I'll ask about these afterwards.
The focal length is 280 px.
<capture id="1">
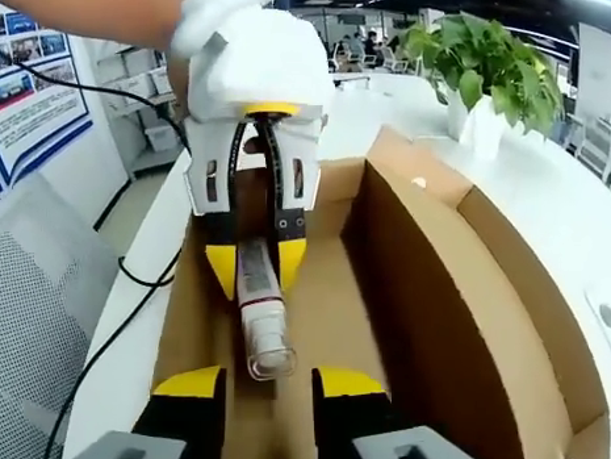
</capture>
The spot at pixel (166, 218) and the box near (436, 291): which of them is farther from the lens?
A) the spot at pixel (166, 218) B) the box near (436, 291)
A
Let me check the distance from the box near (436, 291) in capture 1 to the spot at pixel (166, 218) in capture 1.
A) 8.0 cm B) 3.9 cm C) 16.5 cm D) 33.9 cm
D
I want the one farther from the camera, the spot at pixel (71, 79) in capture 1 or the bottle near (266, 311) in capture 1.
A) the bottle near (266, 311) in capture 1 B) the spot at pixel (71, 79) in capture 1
B
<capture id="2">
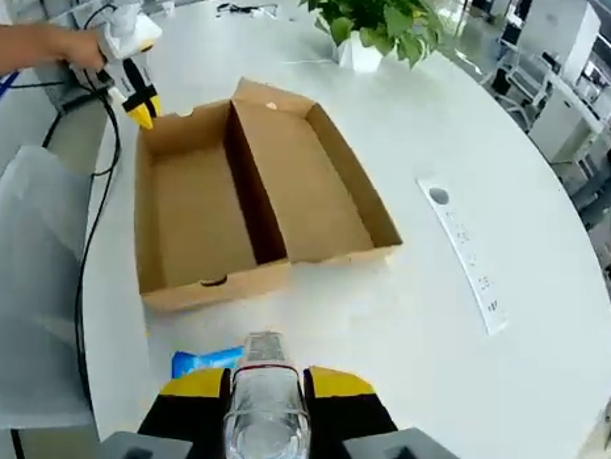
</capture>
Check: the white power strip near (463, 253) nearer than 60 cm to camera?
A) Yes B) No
A
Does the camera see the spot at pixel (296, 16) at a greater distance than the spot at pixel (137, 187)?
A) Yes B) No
A
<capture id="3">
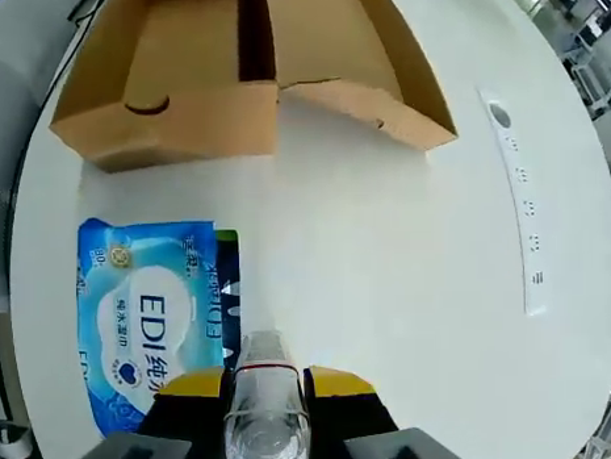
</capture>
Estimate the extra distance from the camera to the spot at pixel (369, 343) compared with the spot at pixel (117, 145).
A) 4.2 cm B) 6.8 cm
A
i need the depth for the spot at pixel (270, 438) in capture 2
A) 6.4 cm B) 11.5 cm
A
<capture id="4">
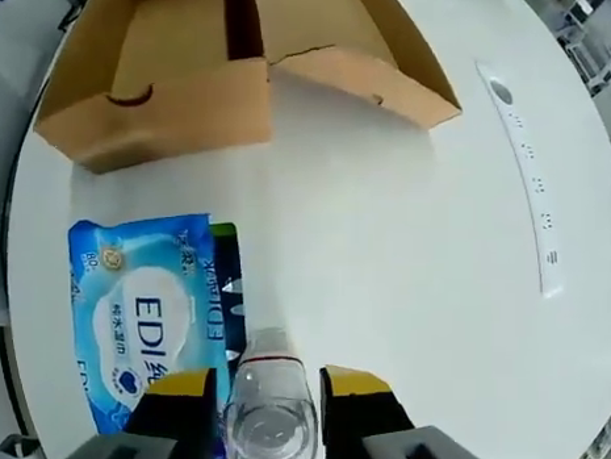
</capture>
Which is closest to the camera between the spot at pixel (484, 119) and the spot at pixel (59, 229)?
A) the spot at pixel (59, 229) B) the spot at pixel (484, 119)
A
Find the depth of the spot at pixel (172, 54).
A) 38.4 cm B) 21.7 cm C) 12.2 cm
B
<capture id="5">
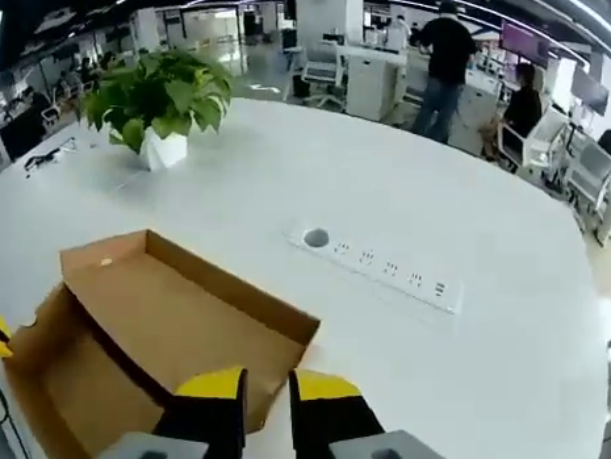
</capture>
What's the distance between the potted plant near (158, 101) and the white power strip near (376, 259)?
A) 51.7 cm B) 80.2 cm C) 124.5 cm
A
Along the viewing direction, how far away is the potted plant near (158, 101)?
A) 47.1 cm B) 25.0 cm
A
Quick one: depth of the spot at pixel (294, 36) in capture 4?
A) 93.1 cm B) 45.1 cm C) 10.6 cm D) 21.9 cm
D
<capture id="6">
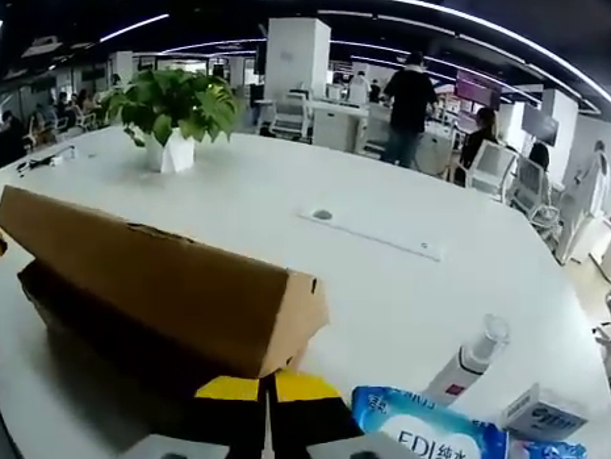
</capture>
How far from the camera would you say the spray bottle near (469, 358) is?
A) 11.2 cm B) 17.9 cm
B
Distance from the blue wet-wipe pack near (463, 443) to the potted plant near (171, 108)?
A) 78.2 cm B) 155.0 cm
A
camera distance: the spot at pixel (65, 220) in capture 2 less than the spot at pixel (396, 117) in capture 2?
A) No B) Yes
B
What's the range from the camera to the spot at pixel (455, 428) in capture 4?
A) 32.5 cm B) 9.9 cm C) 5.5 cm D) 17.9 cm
D
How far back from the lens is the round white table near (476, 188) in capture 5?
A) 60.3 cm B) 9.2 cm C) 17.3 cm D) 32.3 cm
A
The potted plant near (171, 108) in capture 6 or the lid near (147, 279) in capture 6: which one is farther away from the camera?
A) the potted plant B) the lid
A
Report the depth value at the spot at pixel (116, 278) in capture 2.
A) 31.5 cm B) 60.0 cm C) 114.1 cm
A
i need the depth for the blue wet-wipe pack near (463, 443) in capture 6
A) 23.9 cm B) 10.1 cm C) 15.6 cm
C
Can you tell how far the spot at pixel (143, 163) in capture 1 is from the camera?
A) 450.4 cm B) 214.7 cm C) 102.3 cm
B
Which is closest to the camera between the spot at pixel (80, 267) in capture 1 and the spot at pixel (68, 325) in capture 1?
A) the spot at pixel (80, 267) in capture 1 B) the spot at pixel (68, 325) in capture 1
B
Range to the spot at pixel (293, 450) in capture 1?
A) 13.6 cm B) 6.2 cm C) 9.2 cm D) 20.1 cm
A
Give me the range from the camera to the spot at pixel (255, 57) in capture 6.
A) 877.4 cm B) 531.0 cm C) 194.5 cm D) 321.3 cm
B
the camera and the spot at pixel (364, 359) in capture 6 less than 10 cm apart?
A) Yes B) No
B
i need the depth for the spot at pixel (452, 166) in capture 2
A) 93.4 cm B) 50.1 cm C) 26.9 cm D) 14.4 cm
B
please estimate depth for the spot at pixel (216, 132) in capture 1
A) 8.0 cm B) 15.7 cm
B
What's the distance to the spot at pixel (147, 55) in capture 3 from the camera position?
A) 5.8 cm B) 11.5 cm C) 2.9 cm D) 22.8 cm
D
